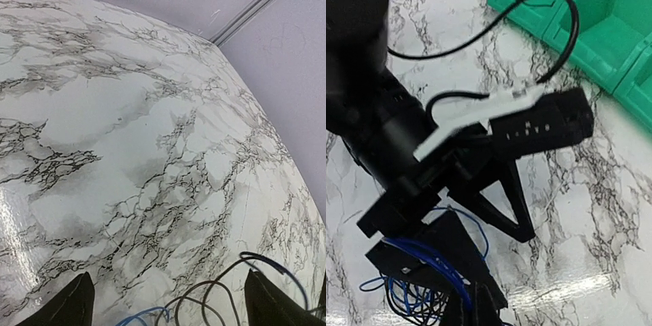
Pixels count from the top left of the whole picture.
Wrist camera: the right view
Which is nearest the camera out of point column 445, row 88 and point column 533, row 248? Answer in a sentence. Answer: Of point column 445, row 88 and point column 533, row 248, the one in front from the camera's view is point column 533, row 248.
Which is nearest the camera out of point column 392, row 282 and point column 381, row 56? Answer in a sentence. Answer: Of point column 392, row 282 and point column 381, row 56, the one in front from the camera's view is point column 381, row 56.
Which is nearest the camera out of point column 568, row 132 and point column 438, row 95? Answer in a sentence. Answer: Of point column 568, row 132 and point column 438, row 95, the one in front from the camera's view is point column 568, row 132.
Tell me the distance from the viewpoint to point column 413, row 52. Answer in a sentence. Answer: Seen from the camera, point column 413, row 52 lies at a depth of 40.6 cm.
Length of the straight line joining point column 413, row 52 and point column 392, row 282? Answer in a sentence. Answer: The distance of point column 413, row 52 from point column 392, row 282 is about 31.9 cm.
